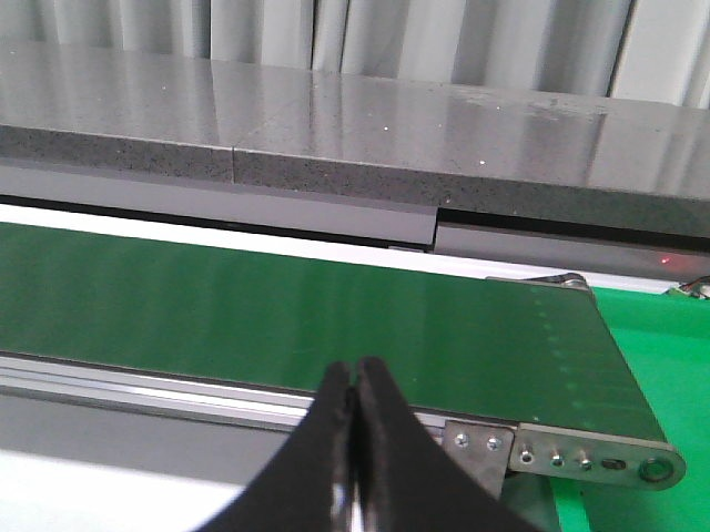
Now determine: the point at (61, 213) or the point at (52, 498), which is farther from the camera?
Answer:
the point at (61, 213)
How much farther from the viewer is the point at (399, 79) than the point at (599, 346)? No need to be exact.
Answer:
approx. 761 mm
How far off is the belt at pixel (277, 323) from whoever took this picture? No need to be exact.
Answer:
approx. 339 mm
